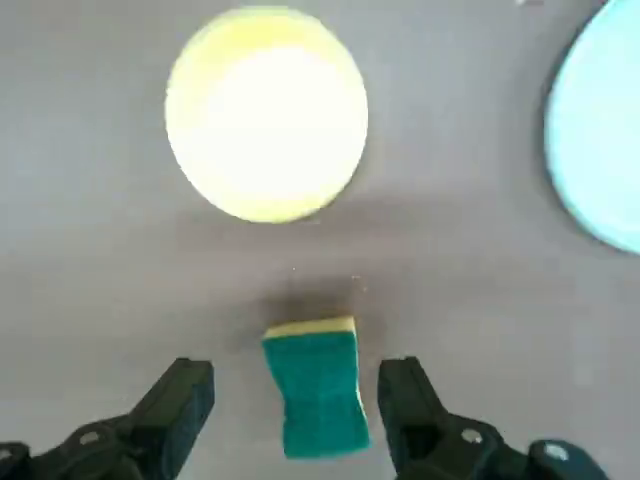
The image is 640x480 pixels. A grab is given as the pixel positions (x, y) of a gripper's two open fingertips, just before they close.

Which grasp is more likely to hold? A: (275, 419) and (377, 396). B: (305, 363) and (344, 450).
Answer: A

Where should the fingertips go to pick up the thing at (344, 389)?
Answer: [[271, 382], [373, 372]]

